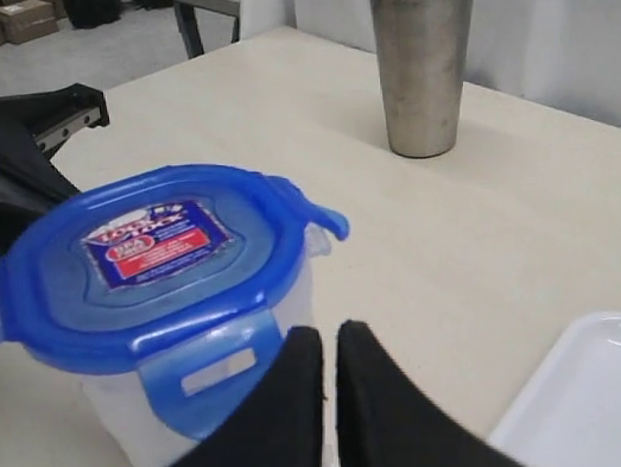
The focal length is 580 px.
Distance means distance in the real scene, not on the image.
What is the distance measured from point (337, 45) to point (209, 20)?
588mm

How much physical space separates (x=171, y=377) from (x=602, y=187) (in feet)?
1.424

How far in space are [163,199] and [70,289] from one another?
0.045m

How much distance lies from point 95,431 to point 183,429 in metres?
0.212

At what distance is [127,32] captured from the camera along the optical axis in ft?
8.371

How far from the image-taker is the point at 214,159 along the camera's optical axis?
58.0 centimetres

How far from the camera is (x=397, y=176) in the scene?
0.523 meters

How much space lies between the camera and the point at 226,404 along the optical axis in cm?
15.9

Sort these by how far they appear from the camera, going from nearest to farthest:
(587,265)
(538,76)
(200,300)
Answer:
(200,300)
(587,265)
(538,76)

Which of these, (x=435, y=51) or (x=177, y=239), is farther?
(x=435, y=51)

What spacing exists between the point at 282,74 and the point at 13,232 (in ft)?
1.813

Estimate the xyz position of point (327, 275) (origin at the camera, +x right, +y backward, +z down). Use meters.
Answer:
(0.012, -0.428, 0.030)

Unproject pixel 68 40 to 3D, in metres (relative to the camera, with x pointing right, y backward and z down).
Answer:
(-1.048, -2.540, -0.833)

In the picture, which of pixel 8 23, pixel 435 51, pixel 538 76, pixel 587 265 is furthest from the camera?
pixel 8 23

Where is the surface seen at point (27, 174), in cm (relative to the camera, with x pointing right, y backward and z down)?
(-11.0, -22.9, -2.3)

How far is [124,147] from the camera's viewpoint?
62.0cm

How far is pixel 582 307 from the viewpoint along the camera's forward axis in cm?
38.1

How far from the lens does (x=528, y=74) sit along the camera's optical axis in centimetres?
58.4

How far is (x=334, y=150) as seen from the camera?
572 millimetres

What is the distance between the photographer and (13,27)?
2.441m

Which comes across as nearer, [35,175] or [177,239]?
[177,239]

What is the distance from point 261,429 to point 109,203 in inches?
5.46

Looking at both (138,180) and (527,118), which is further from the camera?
(527,118)
